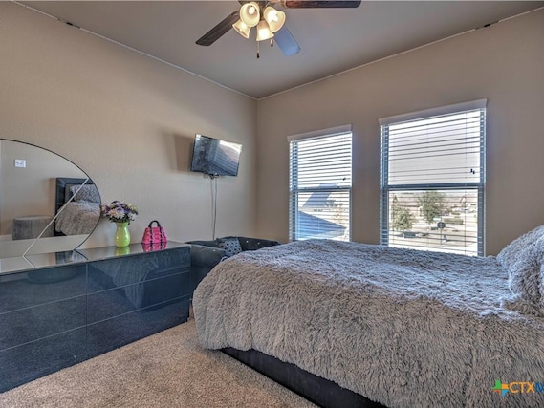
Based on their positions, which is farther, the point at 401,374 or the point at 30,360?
the point at 30,360

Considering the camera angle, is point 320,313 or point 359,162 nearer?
point 320,313

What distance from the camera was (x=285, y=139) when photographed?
12.9 ft

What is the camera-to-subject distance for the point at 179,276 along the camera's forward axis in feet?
8.42

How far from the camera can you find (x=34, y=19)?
2183mm

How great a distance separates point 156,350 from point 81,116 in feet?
7.12

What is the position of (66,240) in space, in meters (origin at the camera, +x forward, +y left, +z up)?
(2.35, 1.85, -0.33)

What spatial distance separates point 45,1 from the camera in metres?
2.10

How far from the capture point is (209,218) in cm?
357

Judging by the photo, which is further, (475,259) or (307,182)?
(307,182)

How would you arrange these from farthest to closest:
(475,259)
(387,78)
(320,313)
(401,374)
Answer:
(387,78) → (475,259) → (320,313) → (401,374)

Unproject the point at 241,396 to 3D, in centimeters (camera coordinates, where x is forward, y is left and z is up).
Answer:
(155, 18, -112)

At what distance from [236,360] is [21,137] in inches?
96.3

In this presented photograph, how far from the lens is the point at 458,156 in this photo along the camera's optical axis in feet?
8.70

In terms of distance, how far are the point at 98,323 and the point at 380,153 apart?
10.4 ft

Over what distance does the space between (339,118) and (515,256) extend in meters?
2.32

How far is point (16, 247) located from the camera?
2.09m

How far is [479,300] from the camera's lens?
3.97 ft

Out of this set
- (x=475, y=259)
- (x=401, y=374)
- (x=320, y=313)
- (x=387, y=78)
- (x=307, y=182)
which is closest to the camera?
(x=401, y=374)

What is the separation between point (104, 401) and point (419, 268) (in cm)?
208

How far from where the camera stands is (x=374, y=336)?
1.21 meters

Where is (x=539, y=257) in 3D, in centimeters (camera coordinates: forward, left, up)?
(116, -115, -23)

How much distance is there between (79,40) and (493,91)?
384 cm
